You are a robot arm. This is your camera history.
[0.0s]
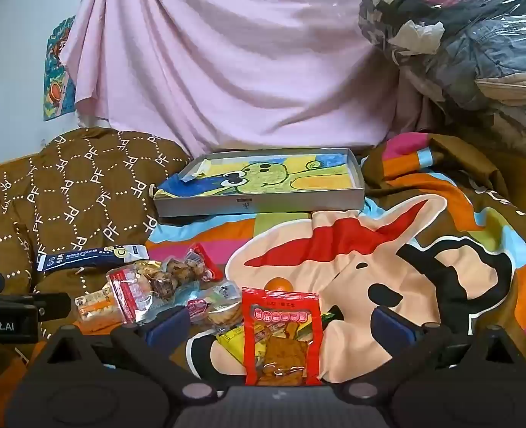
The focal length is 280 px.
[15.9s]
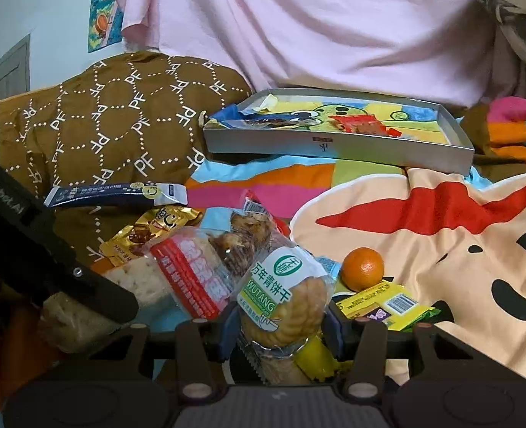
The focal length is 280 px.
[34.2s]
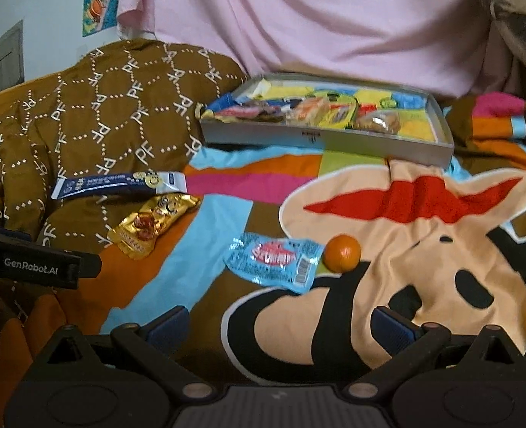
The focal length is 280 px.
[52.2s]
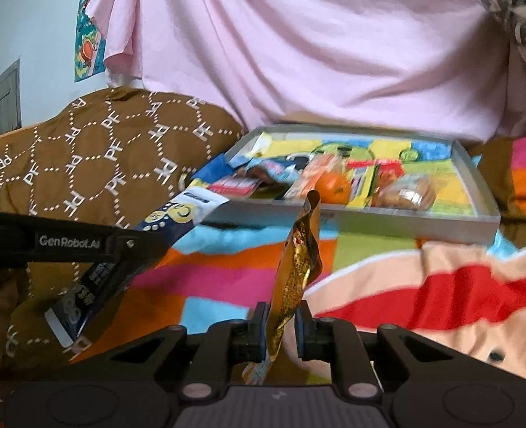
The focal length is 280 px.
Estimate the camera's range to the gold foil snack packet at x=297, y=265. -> 4.8in
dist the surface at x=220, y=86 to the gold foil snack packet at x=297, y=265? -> 18.5in
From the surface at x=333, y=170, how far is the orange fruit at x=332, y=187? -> 2.9in
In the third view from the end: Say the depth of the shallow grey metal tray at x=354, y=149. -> 12.1in
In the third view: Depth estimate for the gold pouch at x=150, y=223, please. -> 11.8in
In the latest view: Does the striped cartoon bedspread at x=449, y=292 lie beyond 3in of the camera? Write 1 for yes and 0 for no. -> 1
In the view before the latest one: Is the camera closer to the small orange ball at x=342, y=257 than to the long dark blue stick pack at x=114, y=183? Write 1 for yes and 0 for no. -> 1
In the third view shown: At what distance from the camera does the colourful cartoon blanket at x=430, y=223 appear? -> 10.1in
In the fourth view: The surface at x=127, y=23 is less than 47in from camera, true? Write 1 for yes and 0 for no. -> 1
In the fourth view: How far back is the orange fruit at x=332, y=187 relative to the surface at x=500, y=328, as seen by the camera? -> 4.0in
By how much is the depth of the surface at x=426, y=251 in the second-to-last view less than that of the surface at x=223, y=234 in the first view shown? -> 7.6in
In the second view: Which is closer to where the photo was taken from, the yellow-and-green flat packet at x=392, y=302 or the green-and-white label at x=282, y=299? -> The green-and-white label
